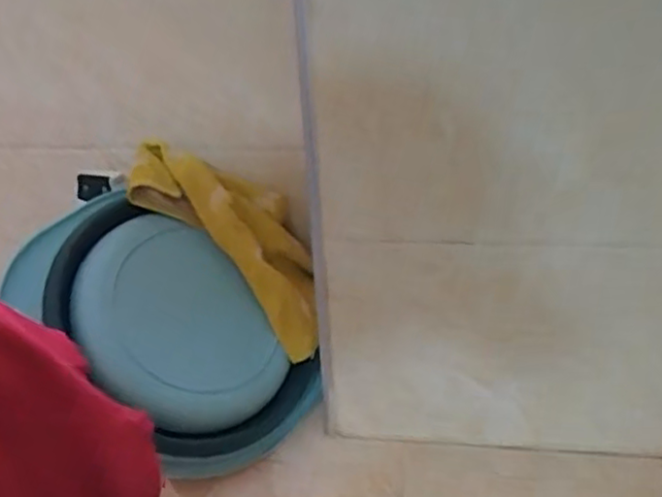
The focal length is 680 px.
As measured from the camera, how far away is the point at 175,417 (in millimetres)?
777

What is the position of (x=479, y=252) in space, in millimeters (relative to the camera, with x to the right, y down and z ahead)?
(154, 5, 704)

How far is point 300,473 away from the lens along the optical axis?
2.678ft

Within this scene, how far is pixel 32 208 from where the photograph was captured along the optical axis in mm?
1029

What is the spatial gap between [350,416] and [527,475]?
222 mm

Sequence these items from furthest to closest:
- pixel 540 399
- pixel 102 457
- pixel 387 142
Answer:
pixel 540 399 > pixel 387 142 > pixel 102 457

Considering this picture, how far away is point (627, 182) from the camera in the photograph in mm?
654

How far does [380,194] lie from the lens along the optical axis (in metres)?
0.683

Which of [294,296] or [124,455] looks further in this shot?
[294,296]

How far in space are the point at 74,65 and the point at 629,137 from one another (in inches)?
26.72

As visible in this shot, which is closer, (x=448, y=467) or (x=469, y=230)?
(x=469, y=230)

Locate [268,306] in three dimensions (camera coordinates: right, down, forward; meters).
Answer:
(-0.079, 0.073, 0.856)

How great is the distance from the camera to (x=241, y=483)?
0.798m

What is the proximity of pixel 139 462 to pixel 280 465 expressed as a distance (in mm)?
386

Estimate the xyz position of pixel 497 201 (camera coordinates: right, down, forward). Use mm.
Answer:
(164, -46, 667)

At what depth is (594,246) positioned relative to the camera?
0.688m

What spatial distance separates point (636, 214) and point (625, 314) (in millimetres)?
113

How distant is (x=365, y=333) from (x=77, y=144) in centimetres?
50.0

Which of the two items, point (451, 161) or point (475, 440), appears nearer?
point (451, 161)

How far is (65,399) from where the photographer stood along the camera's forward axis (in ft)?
1.316

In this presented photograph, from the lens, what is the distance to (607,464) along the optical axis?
0.802 meters

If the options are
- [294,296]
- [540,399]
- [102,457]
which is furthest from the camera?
[294,296]

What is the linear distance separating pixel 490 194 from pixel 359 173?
130mm
